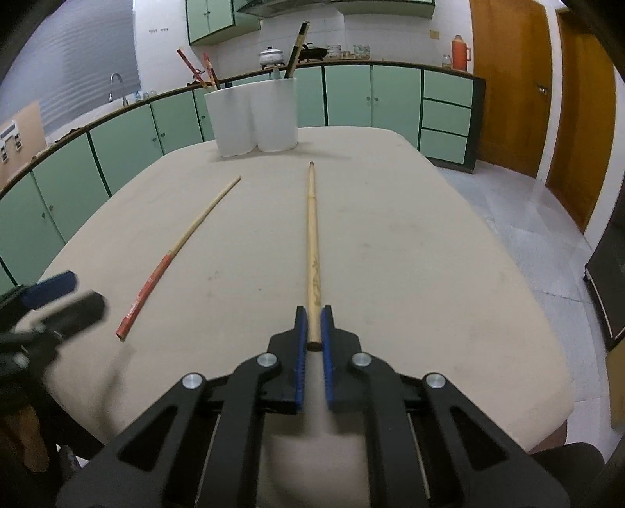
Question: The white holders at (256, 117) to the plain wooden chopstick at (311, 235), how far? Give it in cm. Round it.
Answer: They're about 27 centimeters apart.

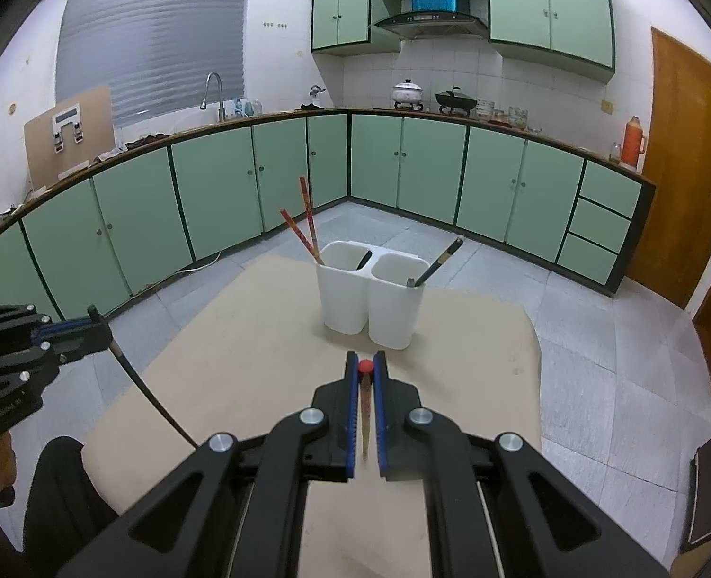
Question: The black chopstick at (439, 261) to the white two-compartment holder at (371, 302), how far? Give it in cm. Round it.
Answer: They're about 12 centimeters apart.

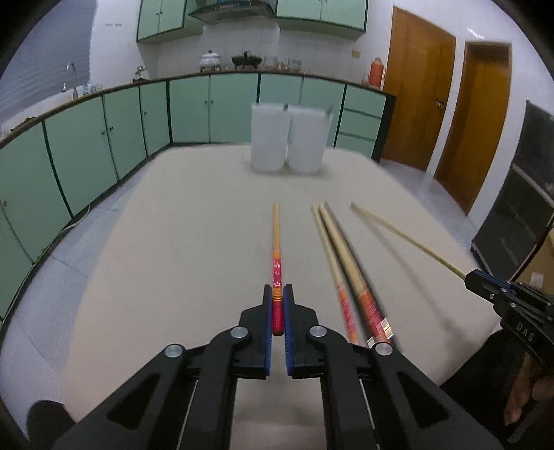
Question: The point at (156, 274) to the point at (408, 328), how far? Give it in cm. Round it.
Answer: They're about 27 centimeters apart.

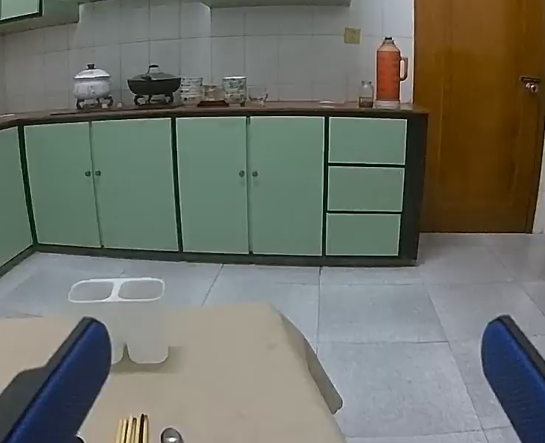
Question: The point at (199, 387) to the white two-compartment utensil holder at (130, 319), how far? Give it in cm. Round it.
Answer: They're about 15 centimeters apart.

